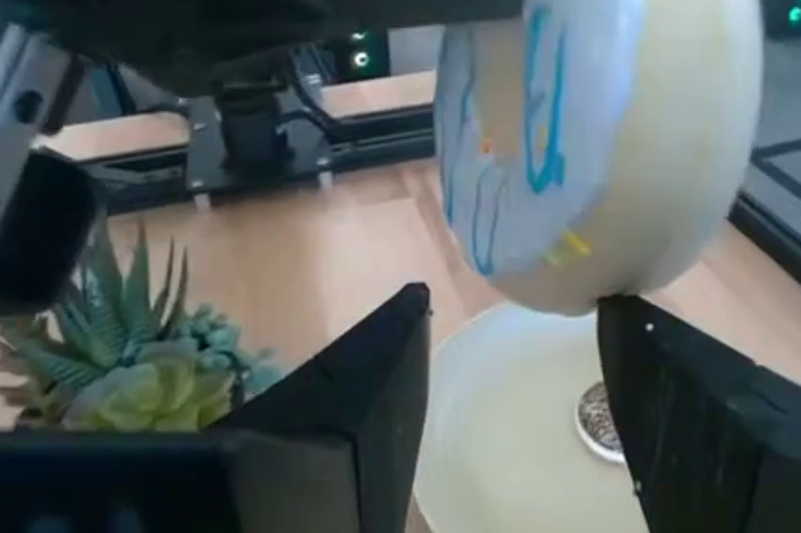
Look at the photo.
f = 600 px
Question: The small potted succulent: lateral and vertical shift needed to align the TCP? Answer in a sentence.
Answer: Move the gripper 164 mm left and 105 mm down.

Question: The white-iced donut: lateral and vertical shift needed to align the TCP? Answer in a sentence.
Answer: Move the gripper 10 mm right and 41 mm up.

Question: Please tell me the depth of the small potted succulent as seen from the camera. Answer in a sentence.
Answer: I'd estimate 280 mm.

